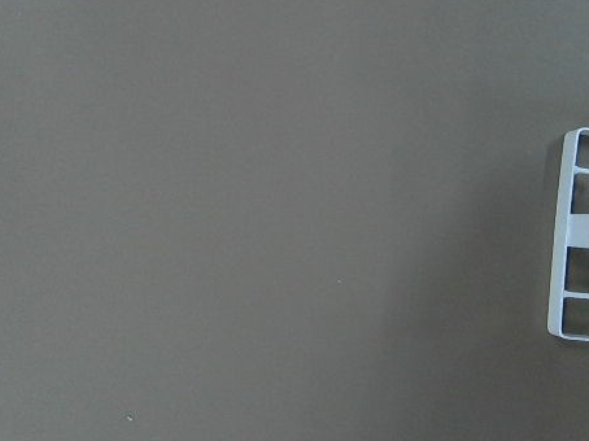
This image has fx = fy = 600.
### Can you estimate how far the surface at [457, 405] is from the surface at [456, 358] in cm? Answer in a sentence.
It's about 2.9 cm.

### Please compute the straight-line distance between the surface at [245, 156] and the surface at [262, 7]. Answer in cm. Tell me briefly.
9.4 cm

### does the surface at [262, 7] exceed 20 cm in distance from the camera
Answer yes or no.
yes

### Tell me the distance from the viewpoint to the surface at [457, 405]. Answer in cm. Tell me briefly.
Around 38.4 cm.

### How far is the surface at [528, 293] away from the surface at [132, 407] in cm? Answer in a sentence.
I'd say 25.4 cm.

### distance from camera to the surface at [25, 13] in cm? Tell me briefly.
35.4 cm or so.

